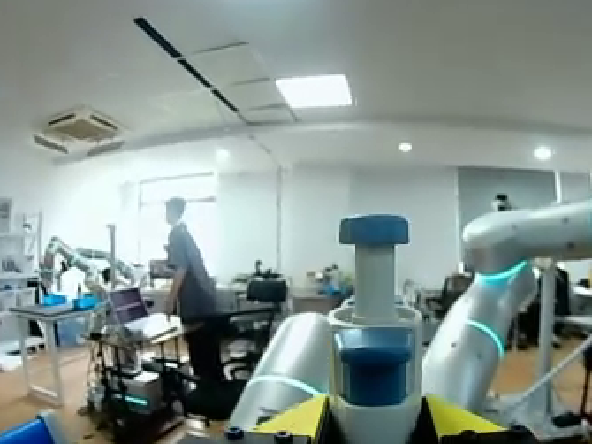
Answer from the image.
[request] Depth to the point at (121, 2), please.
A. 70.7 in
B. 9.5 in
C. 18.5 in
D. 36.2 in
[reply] A
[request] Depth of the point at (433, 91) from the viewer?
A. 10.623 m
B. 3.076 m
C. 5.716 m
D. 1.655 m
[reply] B
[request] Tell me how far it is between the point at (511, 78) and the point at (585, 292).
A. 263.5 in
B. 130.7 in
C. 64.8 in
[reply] B
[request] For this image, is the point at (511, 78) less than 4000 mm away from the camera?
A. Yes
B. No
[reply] A
